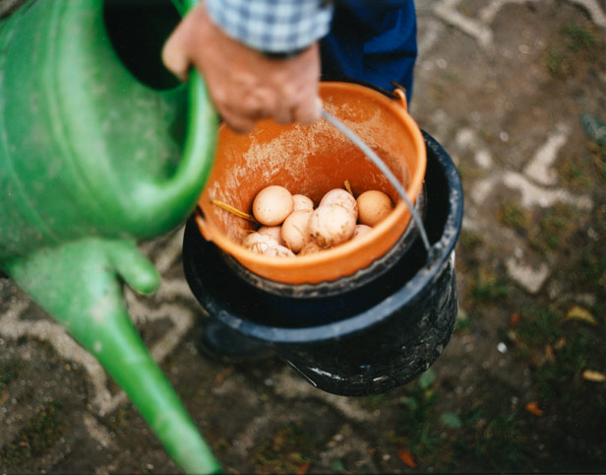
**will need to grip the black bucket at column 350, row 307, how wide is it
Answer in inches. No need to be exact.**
11 inches

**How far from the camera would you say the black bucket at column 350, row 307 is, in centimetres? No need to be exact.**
73 centimetres

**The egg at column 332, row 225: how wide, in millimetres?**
44 millimetres

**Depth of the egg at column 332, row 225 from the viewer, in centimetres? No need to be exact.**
74 centimetres

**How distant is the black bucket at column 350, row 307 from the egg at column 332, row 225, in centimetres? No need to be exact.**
9 centimetres

